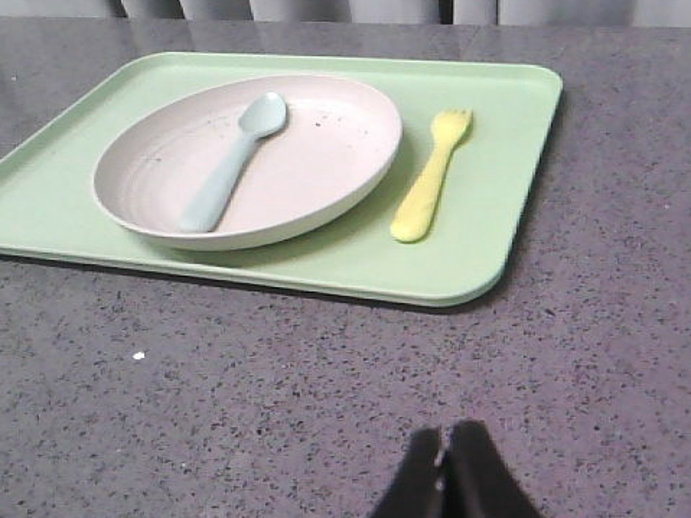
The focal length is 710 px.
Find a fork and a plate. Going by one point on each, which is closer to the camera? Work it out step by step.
Fork: pixel (413, 218), depth ≈ 41.9 cm
Plate: pixel (313, 170), depth ≈ 47.4 cm
Compare the depths: 41.9 < 47.4
Answer: fork
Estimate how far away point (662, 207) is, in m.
0.420
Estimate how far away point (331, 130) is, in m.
0.512
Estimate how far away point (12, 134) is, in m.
0.559
